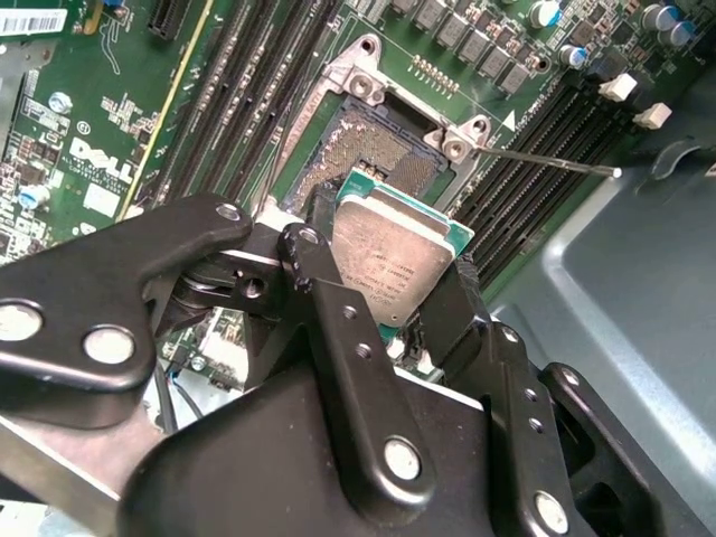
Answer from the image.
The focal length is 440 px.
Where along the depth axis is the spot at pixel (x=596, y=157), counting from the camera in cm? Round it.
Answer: 19
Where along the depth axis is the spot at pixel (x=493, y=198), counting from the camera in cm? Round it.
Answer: 20
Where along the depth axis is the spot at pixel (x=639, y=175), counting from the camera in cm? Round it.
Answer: 19
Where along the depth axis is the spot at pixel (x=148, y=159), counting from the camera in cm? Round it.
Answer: 19
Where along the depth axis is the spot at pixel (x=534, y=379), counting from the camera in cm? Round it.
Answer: 10
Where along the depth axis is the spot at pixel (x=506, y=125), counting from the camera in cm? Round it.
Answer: 18
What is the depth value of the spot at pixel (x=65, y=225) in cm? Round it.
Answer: 20
